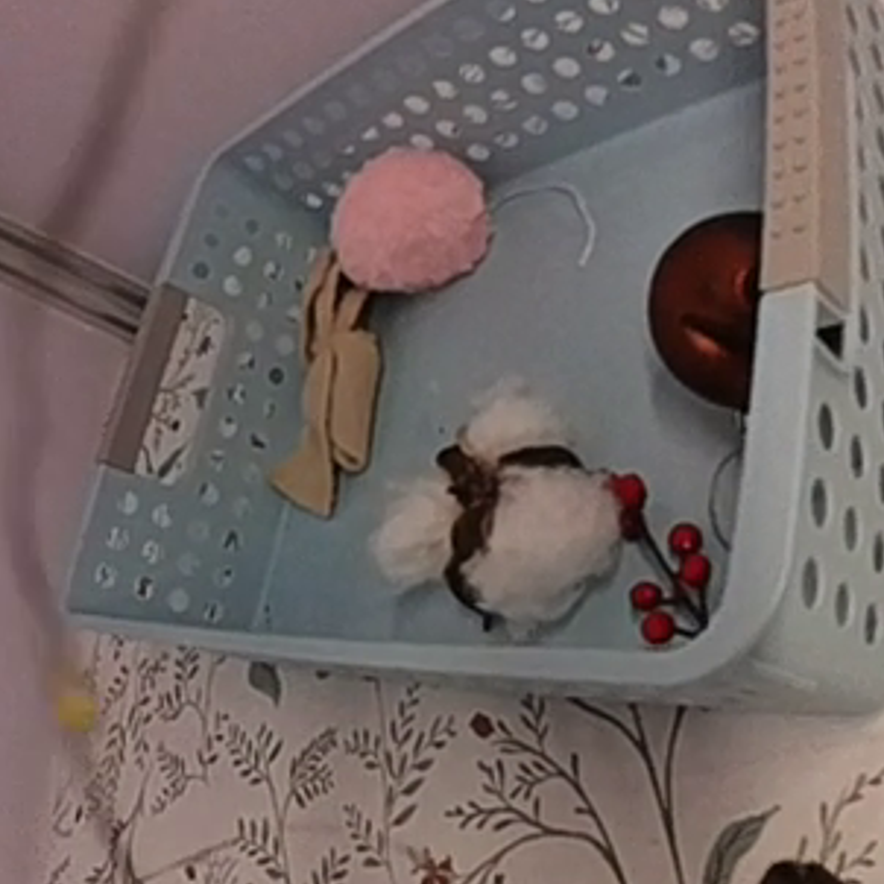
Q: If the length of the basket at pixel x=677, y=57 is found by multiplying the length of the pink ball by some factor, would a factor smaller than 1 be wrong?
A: Yes
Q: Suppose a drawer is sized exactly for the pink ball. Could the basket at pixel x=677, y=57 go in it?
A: No
